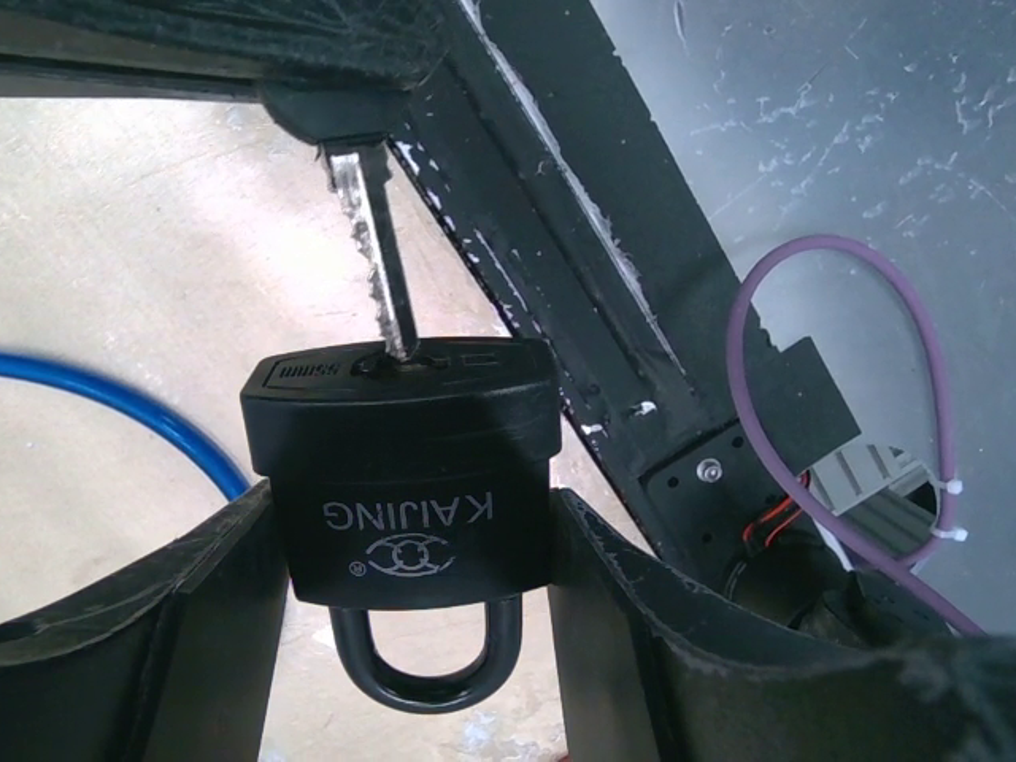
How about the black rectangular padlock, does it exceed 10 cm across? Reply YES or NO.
NO

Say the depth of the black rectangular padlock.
11.7 cm from the camera.

